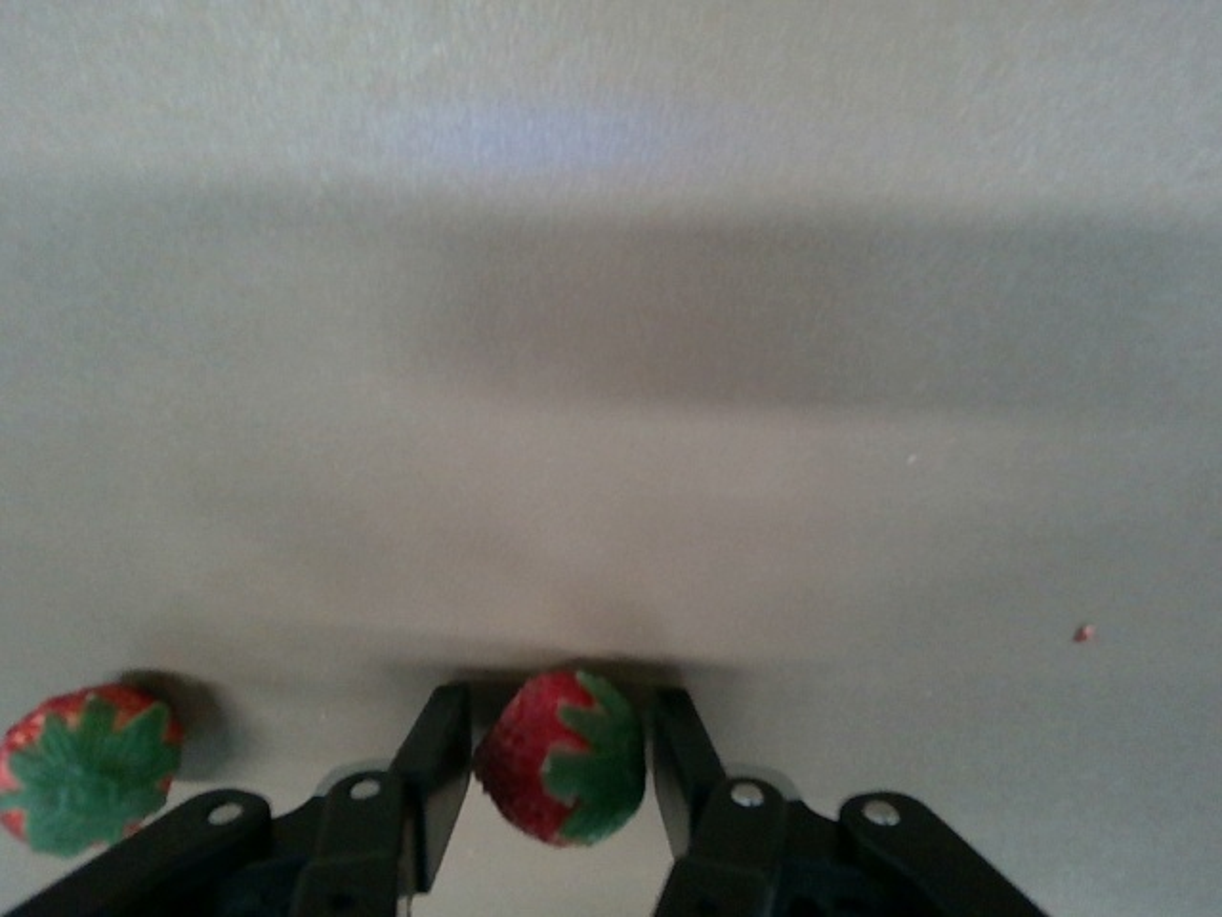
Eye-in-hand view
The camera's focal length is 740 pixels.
1. Please work out how wide the strawberry at pixel (x=562, y=755) is.
A. 9.8 centimeters
B. 3.0 centimeters
C. 5.4 centimeters
B
2. Give the depth of the strawberry at pixel (x=562, y=755) relative to the camera.
A. 13.0 centimeters
B. 25.4 centimeters
A
